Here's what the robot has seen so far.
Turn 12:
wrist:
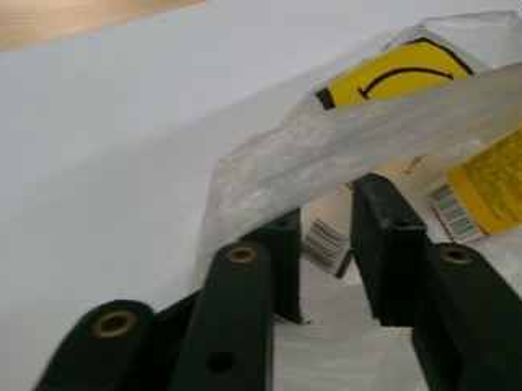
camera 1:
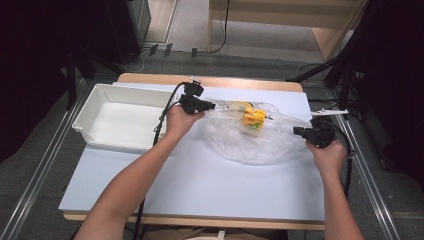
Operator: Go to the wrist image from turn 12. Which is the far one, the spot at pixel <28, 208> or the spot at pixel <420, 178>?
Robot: spot at pixel <420, 178>
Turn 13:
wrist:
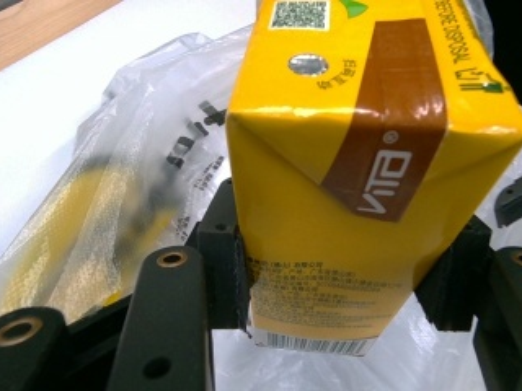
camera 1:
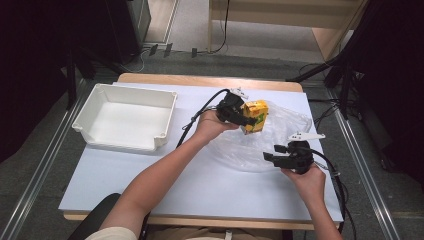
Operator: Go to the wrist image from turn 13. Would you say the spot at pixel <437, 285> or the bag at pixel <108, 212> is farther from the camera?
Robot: bag at pixel <108, 212>
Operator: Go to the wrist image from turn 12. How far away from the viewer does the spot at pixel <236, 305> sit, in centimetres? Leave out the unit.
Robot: 6.1
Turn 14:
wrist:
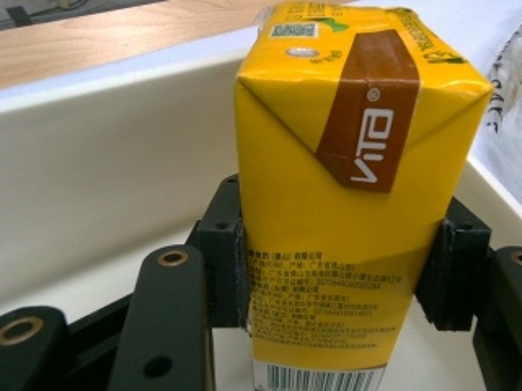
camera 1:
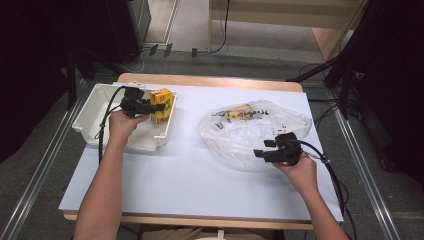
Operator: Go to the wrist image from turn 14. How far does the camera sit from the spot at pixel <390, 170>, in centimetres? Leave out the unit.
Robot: 6.6
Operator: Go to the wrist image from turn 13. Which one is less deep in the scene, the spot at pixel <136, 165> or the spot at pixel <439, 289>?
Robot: spot at pixel <439, 289>
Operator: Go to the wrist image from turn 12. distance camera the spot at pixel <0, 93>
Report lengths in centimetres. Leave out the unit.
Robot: 18.6
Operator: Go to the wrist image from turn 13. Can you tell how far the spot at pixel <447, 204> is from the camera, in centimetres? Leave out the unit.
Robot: 6.1
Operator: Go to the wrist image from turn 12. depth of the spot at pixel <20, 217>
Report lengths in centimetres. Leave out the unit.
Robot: 16.4
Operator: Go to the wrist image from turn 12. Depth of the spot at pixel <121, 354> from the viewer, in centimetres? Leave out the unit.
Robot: 5.4
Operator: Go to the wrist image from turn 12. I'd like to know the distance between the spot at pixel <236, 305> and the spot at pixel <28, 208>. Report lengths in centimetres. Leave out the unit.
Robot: 14.5
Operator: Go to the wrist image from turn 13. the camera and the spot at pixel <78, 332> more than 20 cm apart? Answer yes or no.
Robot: No.
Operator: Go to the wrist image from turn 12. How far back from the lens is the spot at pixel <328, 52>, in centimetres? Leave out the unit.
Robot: 24.5
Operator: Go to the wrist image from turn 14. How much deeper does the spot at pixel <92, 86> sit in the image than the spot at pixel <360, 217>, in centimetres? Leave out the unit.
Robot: 2.7
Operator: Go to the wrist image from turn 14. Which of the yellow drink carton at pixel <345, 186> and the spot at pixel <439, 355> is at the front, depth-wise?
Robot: yellow drink carton at pixel <345, 186>
